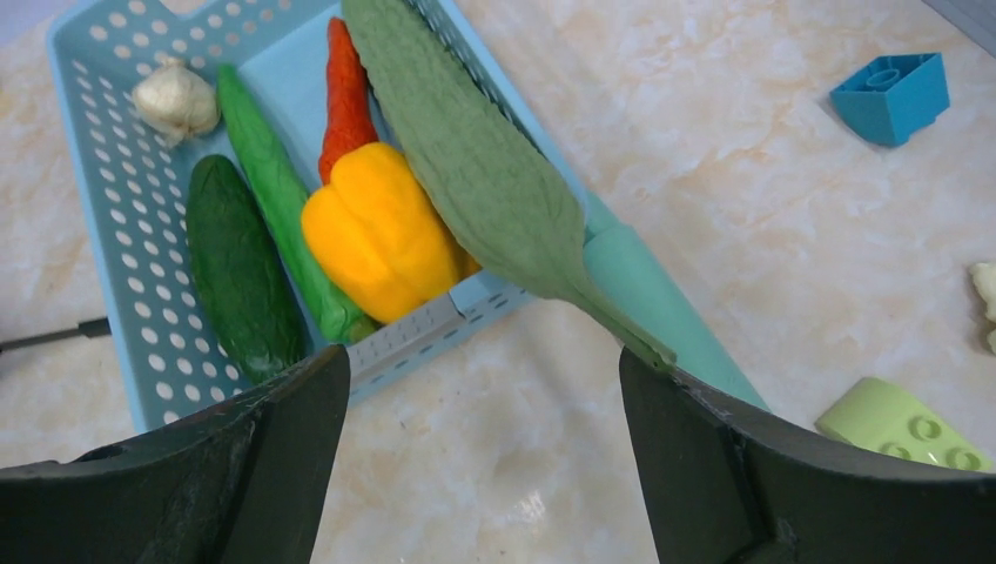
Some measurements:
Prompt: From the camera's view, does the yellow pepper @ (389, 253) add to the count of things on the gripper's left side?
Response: Yes.

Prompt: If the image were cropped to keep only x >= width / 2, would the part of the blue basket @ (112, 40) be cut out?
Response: Yes.

